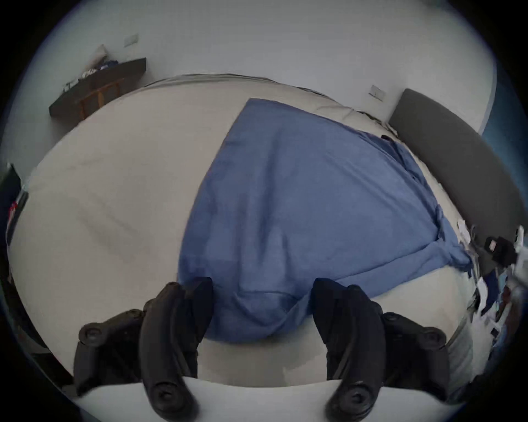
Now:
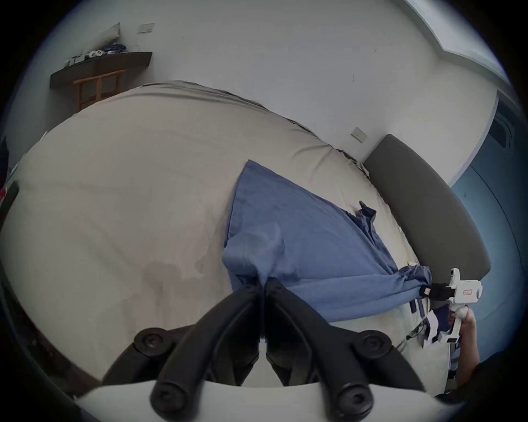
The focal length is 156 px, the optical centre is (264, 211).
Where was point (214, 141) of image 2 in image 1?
[225, 103]
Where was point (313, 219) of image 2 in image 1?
[359, 160]
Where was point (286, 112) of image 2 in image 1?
[297, 81]
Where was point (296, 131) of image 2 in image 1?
[312, 96]
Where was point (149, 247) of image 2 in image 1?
[142, 202]
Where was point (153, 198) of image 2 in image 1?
[155, 152]
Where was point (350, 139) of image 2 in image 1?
[369, 99]
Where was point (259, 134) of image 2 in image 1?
[274, 96]
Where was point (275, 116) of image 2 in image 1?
[286, 86]
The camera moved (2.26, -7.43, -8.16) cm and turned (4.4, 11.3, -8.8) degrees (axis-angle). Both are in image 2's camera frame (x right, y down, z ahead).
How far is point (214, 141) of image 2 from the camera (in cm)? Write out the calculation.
Same point in image 1: (225, 103)
Lens distortion: too large to triangulate
Depth ~ 43.3 cm
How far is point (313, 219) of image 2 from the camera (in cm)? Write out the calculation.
Same point in image 1: (359, 160)
Lens distortion: too large to triangulate
Depth ~ 38.5 cm
